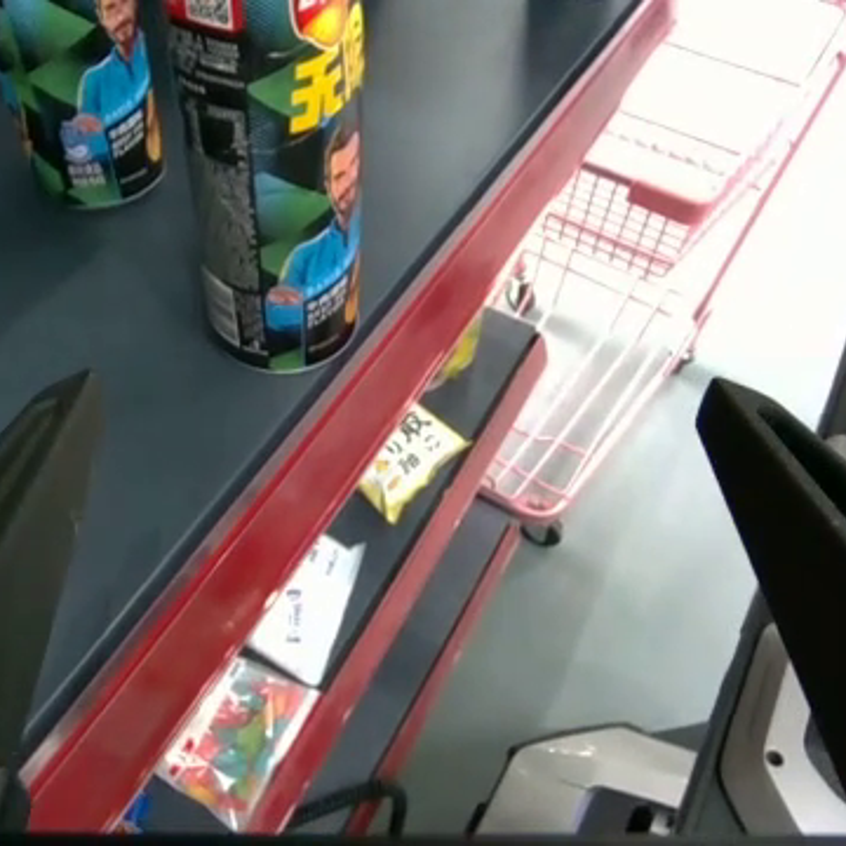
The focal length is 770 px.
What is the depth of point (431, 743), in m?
1.187
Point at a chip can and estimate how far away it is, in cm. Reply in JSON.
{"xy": [269, 55], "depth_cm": 23.3}
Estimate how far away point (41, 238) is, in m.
0.390
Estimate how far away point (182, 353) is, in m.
0.342
